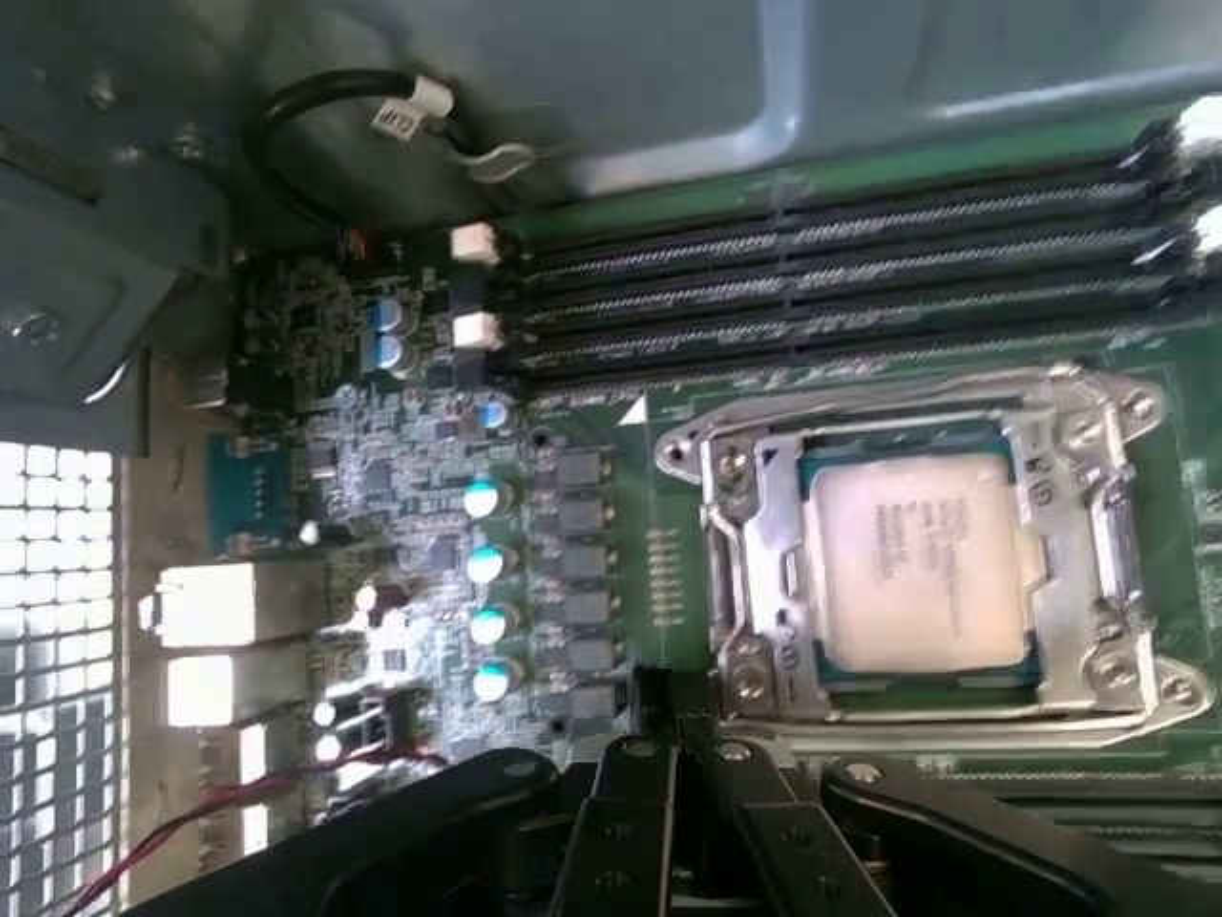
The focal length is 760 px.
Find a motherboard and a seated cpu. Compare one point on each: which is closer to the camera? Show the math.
Motherboard: pixel (485, 409), depth ≈ 17.4 cm
Seated cpu: pixel (923, 543), depth ≈ 15.0 cm
Depths: 15.0 < 17.4
Closer: seated cpu
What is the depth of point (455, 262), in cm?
17.1
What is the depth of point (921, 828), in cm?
9.4
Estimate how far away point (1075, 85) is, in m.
0.15
